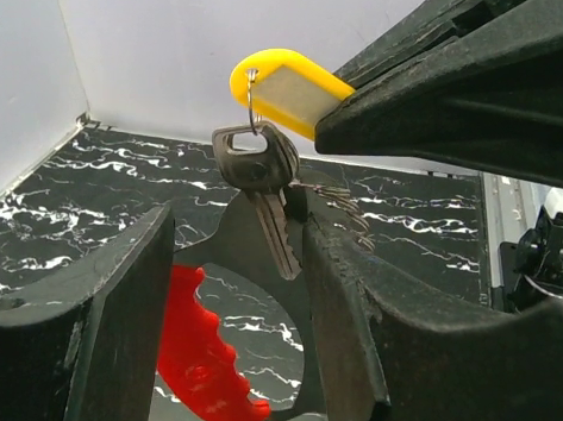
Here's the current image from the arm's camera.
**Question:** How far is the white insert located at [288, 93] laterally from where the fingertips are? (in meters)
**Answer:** right 0.014 meters

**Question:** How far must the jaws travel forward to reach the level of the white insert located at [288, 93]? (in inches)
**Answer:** 0.5 inches

